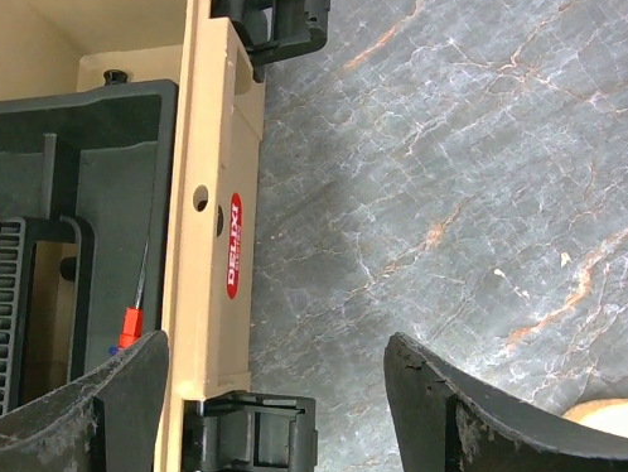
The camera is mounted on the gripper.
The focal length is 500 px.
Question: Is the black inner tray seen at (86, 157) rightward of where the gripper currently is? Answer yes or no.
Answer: No

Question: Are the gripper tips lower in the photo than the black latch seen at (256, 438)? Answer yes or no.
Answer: No

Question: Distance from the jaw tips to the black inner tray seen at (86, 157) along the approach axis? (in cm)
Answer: 20.2

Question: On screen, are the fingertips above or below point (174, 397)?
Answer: Above

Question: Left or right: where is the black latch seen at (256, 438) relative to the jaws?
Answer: left

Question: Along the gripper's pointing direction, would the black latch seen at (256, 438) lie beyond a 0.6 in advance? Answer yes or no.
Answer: Yes

